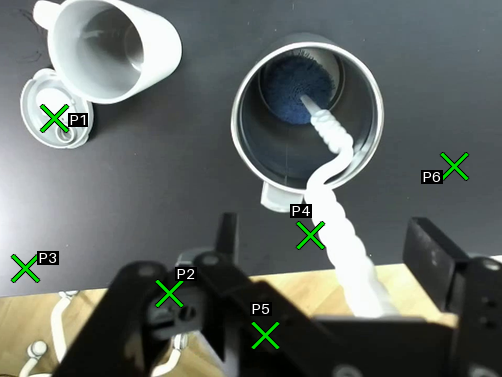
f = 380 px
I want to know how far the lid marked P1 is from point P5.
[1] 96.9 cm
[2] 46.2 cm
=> 2
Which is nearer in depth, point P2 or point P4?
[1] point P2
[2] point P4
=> 1
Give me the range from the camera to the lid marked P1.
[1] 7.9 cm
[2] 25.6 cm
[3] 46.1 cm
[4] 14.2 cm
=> 3
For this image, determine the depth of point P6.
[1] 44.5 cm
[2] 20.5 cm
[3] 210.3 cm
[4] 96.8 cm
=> 1
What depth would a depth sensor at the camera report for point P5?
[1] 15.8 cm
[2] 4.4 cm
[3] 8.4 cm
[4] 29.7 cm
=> 3
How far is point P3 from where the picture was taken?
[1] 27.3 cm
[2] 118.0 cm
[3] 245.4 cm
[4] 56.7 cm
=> 4
